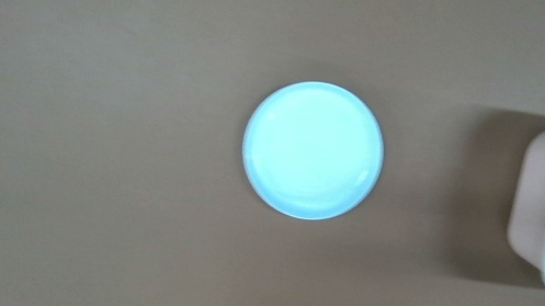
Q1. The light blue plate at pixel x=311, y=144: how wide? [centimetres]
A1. 19.0 cm

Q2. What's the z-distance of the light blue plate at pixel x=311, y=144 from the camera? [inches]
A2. 23.1 in

